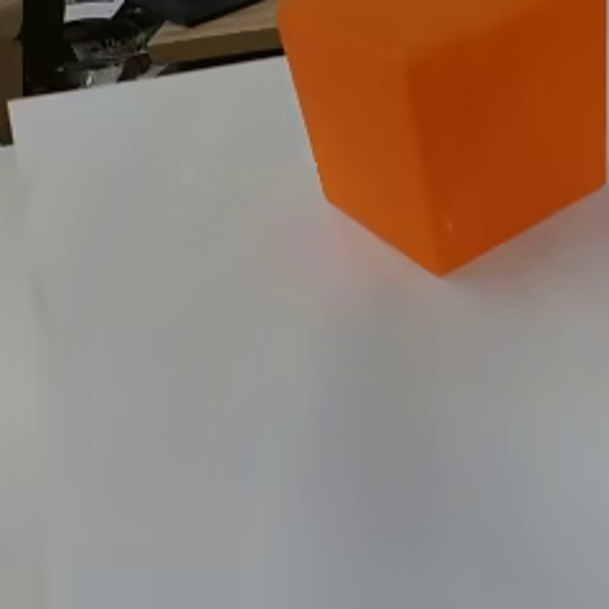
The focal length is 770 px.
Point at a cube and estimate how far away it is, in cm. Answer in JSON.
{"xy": [450, 120], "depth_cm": 14.4}
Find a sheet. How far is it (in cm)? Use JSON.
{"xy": [371, 430], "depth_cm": 13.1}
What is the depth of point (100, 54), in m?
1.52
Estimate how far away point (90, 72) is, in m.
1.45
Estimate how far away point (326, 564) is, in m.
0.11
